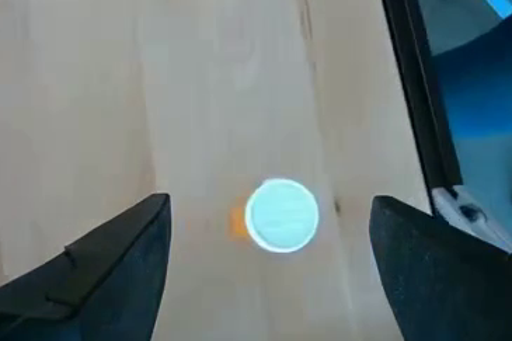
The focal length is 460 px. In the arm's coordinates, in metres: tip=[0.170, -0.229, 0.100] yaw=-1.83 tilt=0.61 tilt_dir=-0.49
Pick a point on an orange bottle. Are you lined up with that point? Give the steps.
Orange bottle: pixel (282, 216)
Going straight down, the gripper lands at: (221, 236)
Offset right in the image ≈ 0.014 m
Offset up in the image ≈ 0.004 m
Image right, in the arm's axes = (cos(yaw), sin(yaw)) = (cos(-1.83), sin(-1.83)) = (-0.256, -0.967)
Image up, in the arm's axes = (-sin(yaw), cos(yaw)) = (0.967, -0.256)
Move = offset right × image right + offset up × image up = 0.014 × (-0.256, -0.967) + 0.004 × (0.967, -0.256) = (0.000, -0.015) m
Goal = tip + move = (0.170, -0.229) + (0.000, -0.015) = (0.170, -0.244) m
Length of the move = √(0.000² + (-0.015)²) = 0.015 m
Lined up (within 0.02 m)? 0.015 < 0.02, so yes
